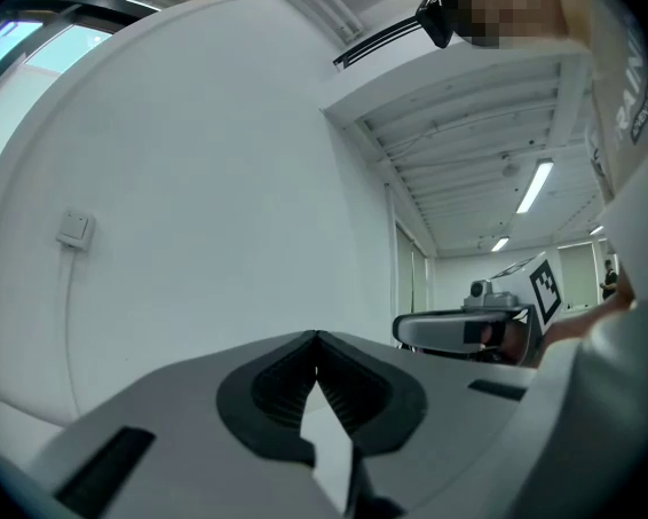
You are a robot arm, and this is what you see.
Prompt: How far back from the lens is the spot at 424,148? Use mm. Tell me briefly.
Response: I'd estimate 1402 millimetres.

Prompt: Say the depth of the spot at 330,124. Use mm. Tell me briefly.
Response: About 984 millimetres.

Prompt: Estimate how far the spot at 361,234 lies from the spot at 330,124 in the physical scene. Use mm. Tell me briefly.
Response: Somewhere around 794 millimetres.

